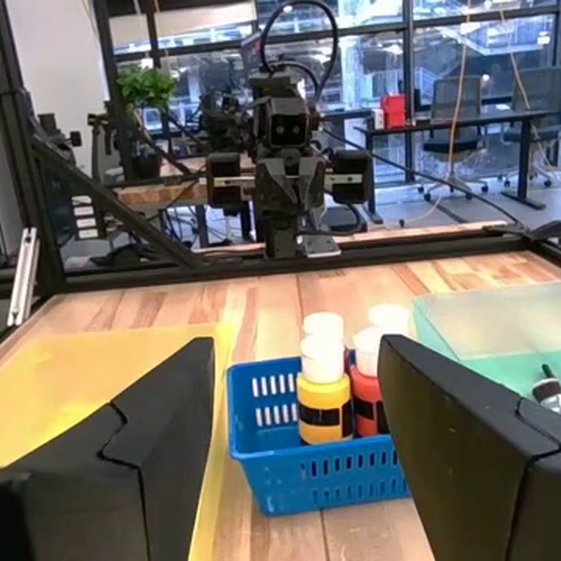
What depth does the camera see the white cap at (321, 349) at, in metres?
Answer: 0.311m
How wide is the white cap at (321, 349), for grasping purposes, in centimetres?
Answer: 2.5cm
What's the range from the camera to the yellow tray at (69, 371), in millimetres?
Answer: 463mm
